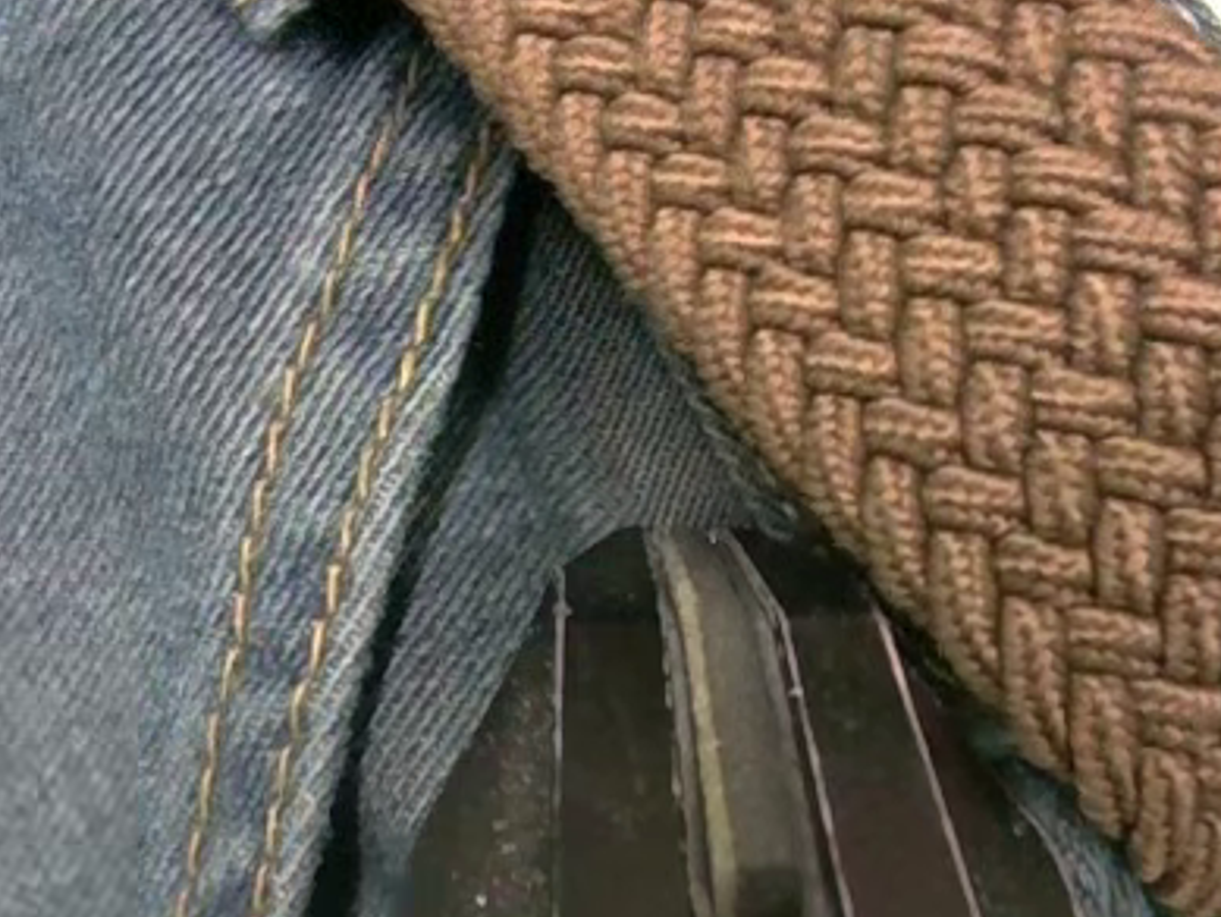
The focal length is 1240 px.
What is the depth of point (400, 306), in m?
0.09
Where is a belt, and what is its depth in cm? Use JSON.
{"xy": [990, 334], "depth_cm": 7.0}
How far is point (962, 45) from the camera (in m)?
0.07
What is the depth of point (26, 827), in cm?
8.7
